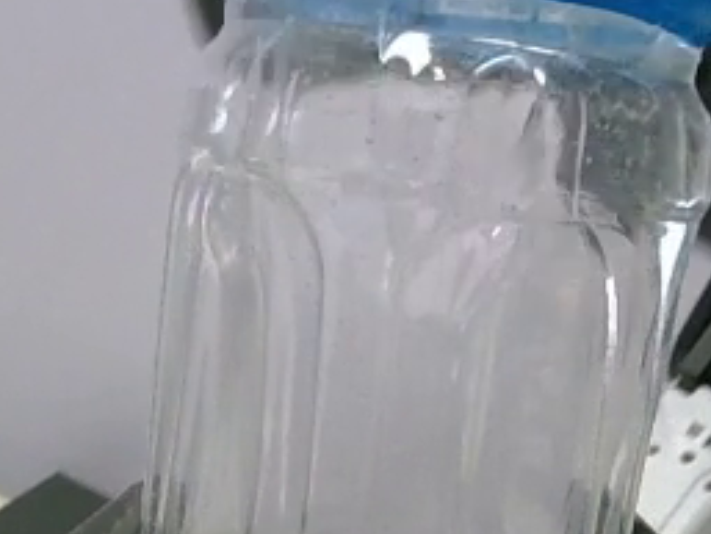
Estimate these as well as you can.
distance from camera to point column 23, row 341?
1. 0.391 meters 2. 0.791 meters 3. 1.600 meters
2
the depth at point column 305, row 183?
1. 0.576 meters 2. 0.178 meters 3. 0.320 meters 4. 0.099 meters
4
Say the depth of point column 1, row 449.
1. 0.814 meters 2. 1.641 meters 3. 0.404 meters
1
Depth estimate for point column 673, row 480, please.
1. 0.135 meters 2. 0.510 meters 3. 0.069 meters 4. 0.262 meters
2
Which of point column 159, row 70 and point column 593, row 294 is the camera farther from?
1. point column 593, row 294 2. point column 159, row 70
2
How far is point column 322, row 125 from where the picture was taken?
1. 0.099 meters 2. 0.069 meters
1
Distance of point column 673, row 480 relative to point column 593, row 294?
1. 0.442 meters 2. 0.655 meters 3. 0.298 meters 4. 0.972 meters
1
